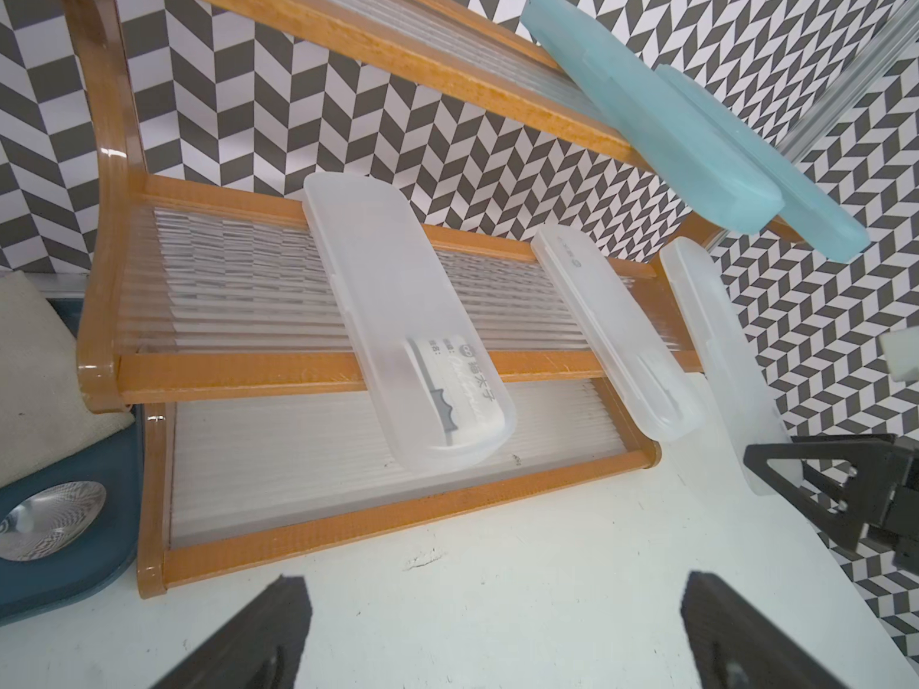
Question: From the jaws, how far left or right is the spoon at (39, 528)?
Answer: left: 0.256 m

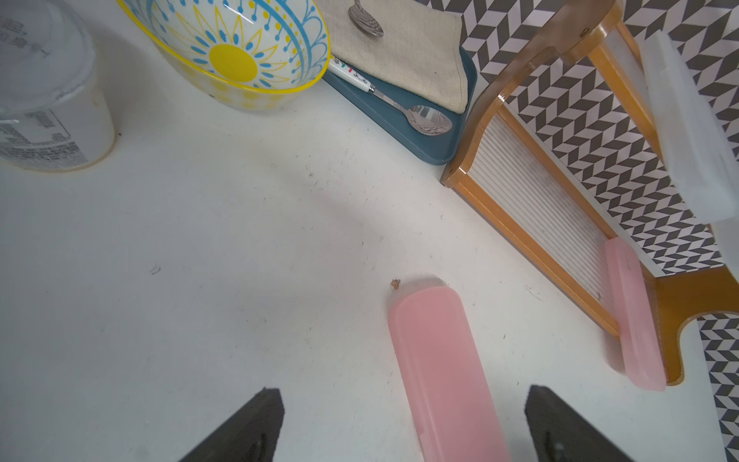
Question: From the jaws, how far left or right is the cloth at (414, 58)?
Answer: right: 0.030 m

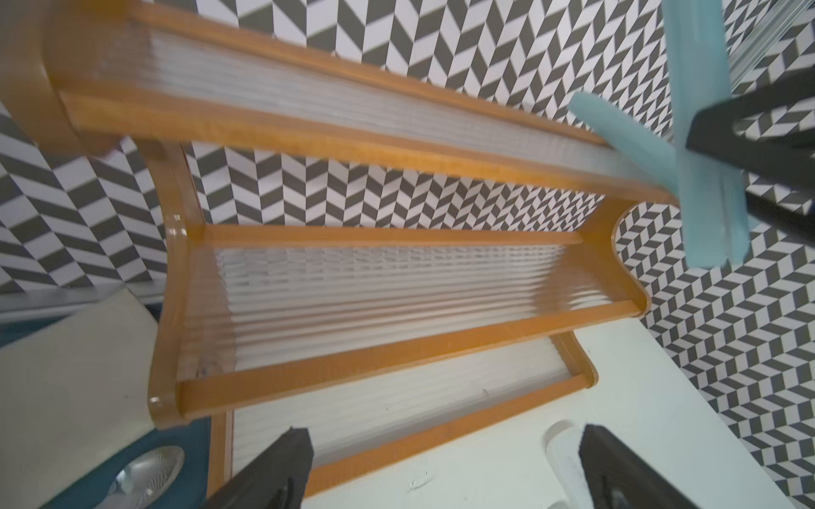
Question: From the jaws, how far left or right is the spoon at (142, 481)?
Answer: left: 0.233 m

